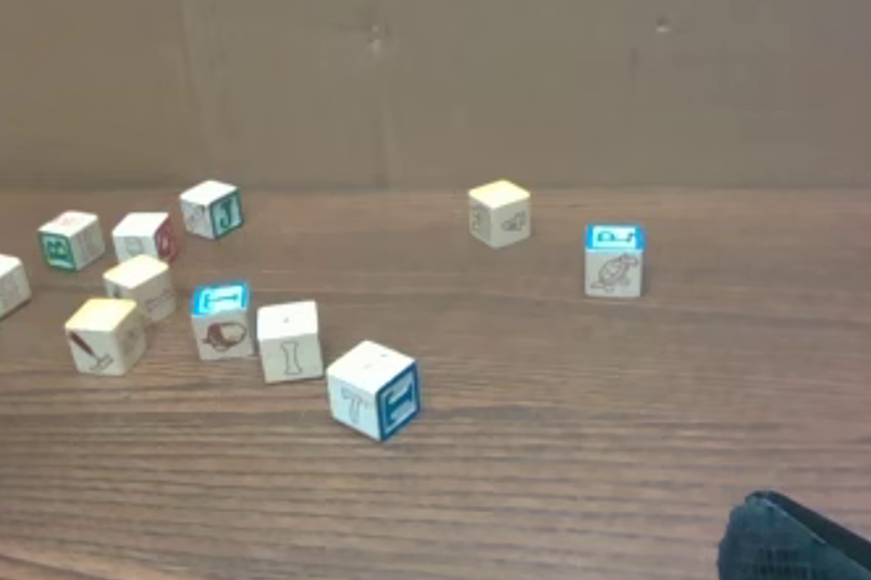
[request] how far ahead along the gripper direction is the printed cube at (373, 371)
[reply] 25.5 centimeters
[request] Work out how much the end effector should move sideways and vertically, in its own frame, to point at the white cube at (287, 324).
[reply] left: 1.8 centimeters, then down: 15.9 centimeters
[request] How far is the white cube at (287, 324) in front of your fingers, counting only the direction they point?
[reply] 30.4 centimeters
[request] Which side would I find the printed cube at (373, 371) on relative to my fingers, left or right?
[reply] right
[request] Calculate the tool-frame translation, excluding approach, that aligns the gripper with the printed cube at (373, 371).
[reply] right: 2.4 centimeters, then down: 15.4 centimeters
